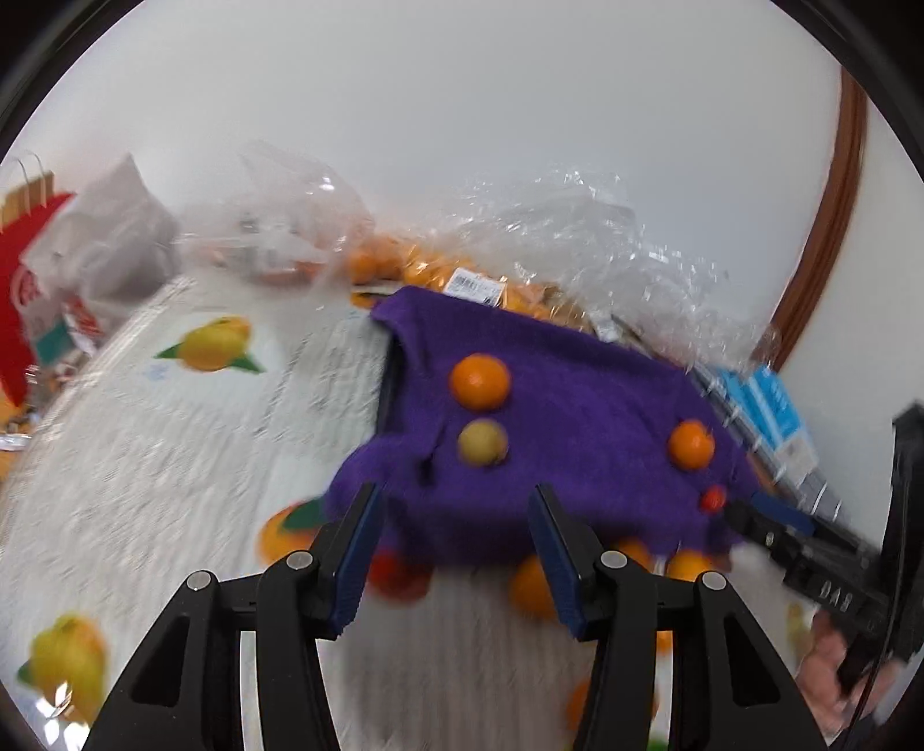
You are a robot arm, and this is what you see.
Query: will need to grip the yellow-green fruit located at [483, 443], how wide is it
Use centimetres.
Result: approximately 2.8 cm
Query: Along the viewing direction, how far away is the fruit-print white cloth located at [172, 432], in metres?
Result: approximately 0.155 m
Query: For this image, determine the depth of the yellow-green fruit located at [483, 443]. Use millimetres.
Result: approximately 190 mm
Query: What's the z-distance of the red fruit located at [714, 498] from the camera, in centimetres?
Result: approximately 21.7 cm
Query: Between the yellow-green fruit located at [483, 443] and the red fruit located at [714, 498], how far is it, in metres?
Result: approximately 0.199 m
